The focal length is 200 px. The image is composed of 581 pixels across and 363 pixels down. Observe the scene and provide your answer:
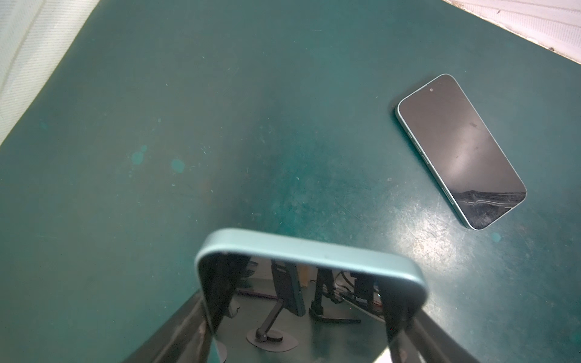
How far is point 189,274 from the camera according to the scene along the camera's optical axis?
0.207 metres

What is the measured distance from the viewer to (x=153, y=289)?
0.206 meters

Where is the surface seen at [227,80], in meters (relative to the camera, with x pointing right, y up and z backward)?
(-0.079, 0.101, -0.230)

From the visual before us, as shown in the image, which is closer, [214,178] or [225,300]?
[225,300]

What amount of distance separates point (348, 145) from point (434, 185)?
9.8 cm

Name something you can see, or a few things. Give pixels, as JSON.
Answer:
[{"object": "teal-edged phone", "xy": [310, 251]}]

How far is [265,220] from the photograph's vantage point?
21.3 centimetres

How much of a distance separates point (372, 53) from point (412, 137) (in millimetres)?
101

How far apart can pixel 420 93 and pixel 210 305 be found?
25.5cm

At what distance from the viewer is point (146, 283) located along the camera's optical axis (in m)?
0.206

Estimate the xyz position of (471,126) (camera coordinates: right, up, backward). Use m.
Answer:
(0.186, 0.050, -0.218)

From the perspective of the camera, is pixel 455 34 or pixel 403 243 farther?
pixel 455 34

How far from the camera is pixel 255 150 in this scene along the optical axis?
0.221m

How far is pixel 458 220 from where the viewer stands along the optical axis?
21.2cm

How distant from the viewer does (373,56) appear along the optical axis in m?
0.233

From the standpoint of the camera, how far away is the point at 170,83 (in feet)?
0.756

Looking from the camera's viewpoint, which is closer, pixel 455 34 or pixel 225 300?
pixel 225 300

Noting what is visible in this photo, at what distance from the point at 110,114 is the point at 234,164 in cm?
15.1
